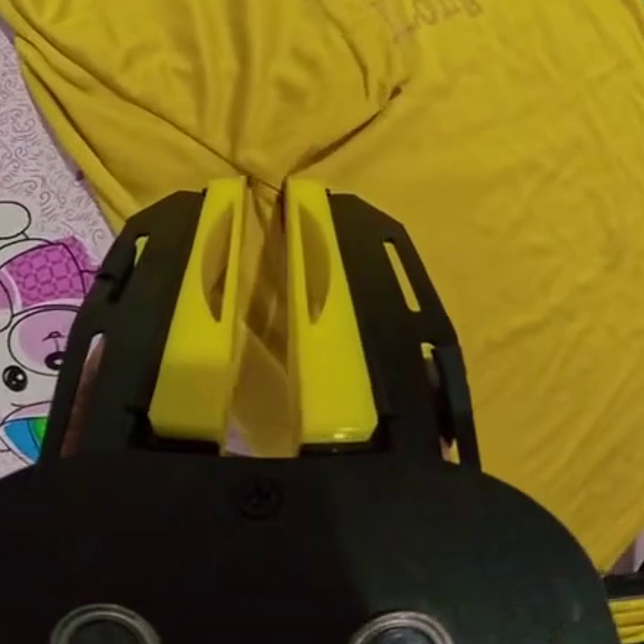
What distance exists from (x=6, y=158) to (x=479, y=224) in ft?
0.732

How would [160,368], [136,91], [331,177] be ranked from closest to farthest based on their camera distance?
[160,368] → [136,91] → [331,177]

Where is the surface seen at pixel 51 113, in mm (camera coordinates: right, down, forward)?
(-110, -80, 128)

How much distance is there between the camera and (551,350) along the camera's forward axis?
0.216 meters

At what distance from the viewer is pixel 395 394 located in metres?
0.077

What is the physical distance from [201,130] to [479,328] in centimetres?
15.8

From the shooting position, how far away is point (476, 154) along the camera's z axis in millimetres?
188

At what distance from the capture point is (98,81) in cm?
12.9

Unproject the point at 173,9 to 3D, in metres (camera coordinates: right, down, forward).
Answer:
(-0.063, -0.134, 0.136)

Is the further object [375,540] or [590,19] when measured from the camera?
[590,19]

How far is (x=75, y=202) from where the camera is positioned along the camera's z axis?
146 mm

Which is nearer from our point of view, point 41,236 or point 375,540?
point 375,540

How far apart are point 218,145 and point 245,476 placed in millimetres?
133

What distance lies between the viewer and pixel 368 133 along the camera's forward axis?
17.1cm

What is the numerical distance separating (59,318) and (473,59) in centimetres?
23.8

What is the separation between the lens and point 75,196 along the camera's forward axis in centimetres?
14.6

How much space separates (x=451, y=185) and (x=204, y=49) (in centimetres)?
13.0

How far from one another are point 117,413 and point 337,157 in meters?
0.142

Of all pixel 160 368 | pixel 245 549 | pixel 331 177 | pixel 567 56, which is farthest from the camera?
pixel 567 56

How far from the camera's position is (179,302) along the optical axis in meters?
0.082

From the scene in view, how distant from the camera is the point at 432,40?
6.82 inches

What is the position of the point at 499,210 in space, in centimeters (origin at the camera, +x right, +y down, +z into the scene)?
(9.1, -5.0, 19.5)

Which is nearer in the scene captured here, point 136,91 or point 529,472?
point 136,91
